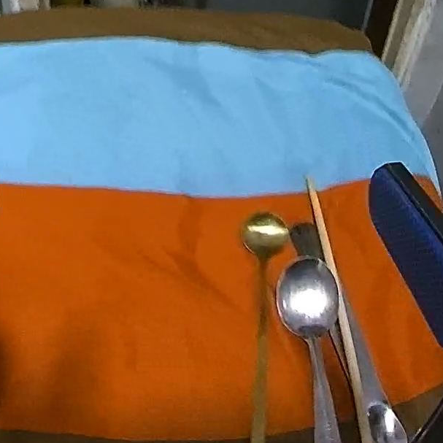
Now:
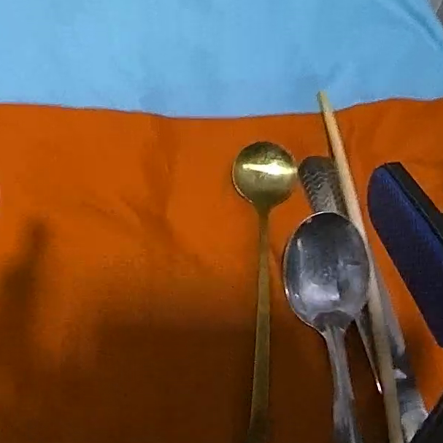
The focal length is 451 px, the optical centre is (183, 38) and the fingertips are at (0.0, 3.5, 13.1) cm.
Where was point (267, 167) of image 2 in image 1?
[266, 229]
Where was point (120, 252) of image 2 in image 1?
[159, 289]
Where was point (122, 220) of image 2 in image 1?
[163, 265]
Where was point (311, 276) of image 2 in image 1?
[297, 299]
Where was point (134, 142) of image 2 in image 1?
[171, 214]
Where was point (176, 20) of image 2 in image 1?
[200, 126]
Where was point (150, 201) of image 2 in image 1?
[181, 254]
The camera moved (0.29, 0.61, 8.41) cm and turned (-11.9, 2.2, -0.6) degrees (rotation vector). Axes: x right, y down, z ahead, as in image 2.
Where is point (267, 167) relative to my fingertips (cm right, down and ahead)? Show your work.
Same point in image 1: (266, 229)
Lens distortion: too large to triangulate
Estimated depth ≈ 18.3 cm
Right of the camera ≈ 3.6 cm
Down from the camera ≈ 5.5 cm
From the fingertips = (right, down, depth) − fingertips = (3.6, 5.5, 18.3) − (0.0, 3.5, 13.1) = (3.6, 2.0, 5.2) cm
Would closing now pinch that exact spot? no
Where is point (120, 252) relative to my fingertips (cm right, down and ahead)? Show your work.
Same point in image 1: (159, 289)
Lens distortion: too large to triangulate
Estimated depth ≈ 15.1 cm
Right of the camera ≈ -2.3 cm
Down from the camera ≈ 7.9 cm
From the fingertips = (right, down, depth) − fingertips = (-2.3, 7.9, 15.1) − (0.0, 3.5, 13.1) = (-2.3, 4.4, 2.0) cm
Would closing now pinch that exact spot? no
